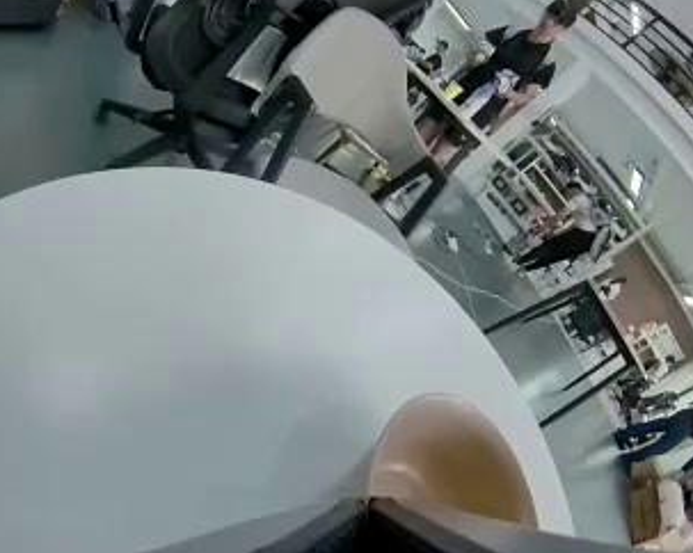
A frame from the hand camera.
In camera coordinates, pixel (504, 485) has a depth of 0.14 m.
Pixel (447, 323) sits 0.30 m from the camera.
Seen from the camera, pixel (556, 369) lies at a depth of 2.75 m.
